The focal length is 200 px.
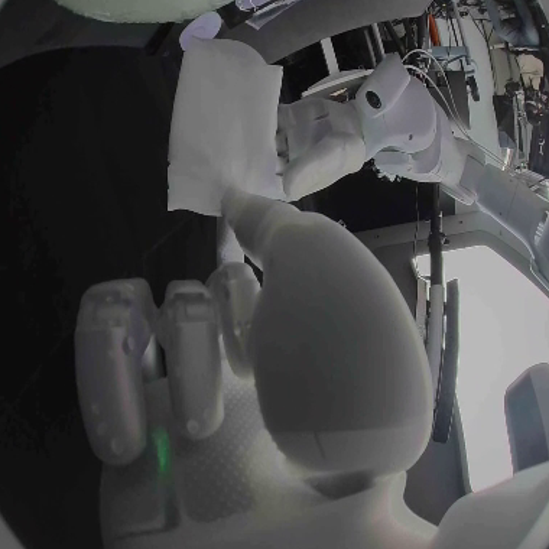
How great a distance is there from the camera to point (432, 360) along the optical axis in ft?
1.406

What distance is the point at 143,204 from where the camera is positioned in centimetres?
51.6

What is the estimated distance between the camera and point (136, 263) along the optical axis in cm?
49.3

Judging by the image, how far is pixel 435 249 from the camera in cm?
51.4

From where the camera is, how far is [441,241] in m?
0.506

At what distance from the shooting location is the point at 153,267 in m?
0.549

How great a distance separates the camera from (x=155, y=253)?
22.05 inches

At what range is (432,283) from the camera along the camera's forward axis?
50.3cm
